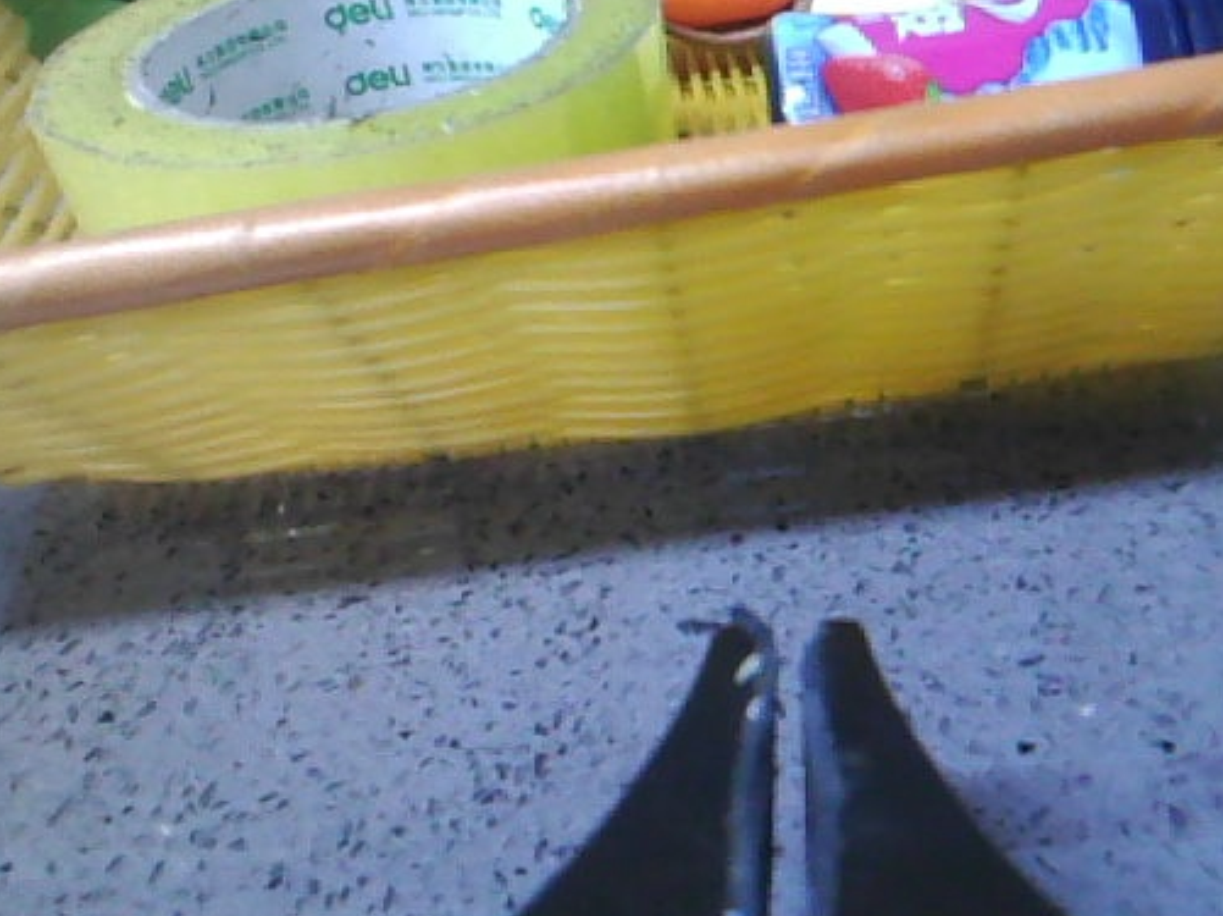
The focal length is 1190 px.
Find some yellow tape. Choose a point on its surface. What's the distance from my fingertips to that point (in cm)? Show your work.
Where the fingertips would meet: pixel (782, 707), depth ≈ 11.7 cm
Yellow tape: pixel (384, 59), depth ≈ 26.4 cm
Ahead = object depth - fingertip depth = 26.4 - 11.7 = 14.7 cm
Right of the fingertips ≈ -8.7 cm
Down from the fingertips ≈ -10.3 cm
Straight-line distance = sqrt(ahead^2 + right^2 + down^2) = sqrt(14.7^2 + (-8.7)^2 + (-10.3)^2) = 19.9 cm
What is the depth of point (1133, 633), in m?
0.168
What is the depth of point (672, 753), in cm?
8.9
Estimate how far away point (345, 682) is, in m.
0.173
